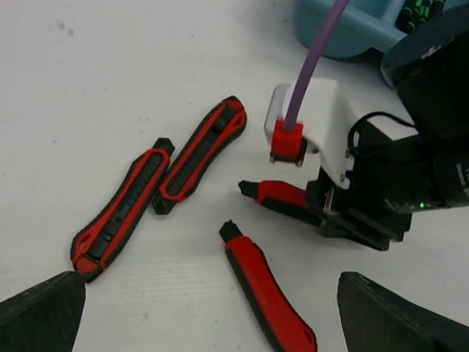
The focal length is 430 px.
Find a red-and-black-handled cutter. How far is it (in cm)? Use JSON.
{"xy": [287, 331], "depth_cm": 38.5}
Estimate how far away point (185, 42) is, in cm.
47.9
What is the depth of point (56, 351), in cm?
12.7
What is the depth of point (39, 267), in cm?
36.8
